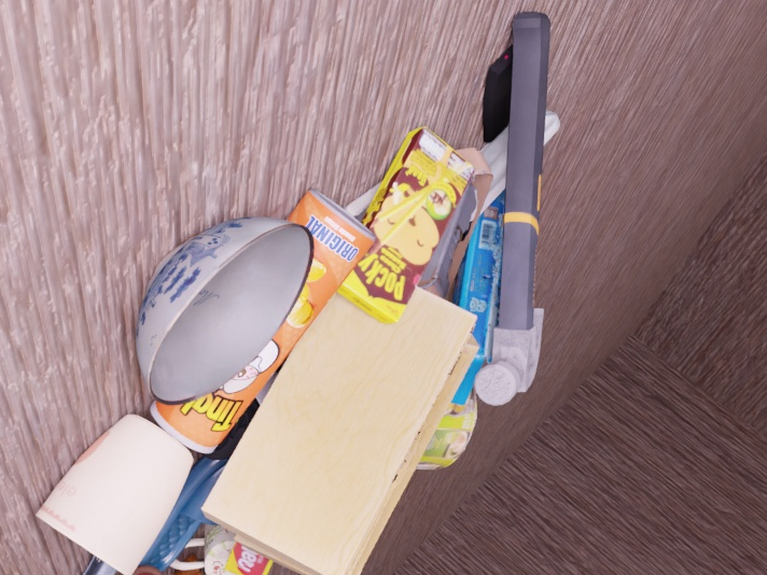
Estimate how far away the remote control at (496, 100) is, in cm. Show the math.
Edges: (510, 45), (484, 142)
Physical size across the line of sight ≈ 9.0 cm
Size in pixels = sqrt((510 - 484)^2 + (142 - 45)^2) = 100 px
Focal length ≈ 990 px
Distance from the camera = focal length * physical size / size in pixels = 990 * 9.0 / 100 = 89.1 cm
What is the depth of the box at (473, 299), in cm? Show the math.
Edges: (483, 212), (465, 403)
Physical size across the line of sight ≈ 18.7 cm
Size in pixels = sqrt((483 - 465)^2 + (403 - 212)^2) = 192 px
Distance from the camera = focal length * physical size / size in pixels = 990 * 18.7 / 192 = 96.4 cm
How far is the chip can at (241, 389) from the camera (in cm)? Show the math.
Edges: (346, 212), (174, 438)
Physical size across the line of sight ≈ 21.8 cm
Size in pixels = sqrt((346 - 174)^2 + (438 - 212)^2) = 284 px
Distance from the camera = focal length * physical size / size in pixels = 990 * 21.8 / 284 = 76.0 cm
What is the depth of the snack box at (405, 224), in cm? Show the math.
Edges: (448, 144), (358, 307)
Physical size across the line of sight ≈ 15.0 cm
Size in pixels = sqrt((448 - 358)^2 + (307 - 144)^2) = 186 px
Distance from the camera = focal length * physical size / size in pixels = 990 * 15.0 / 186 = 79.8 cm
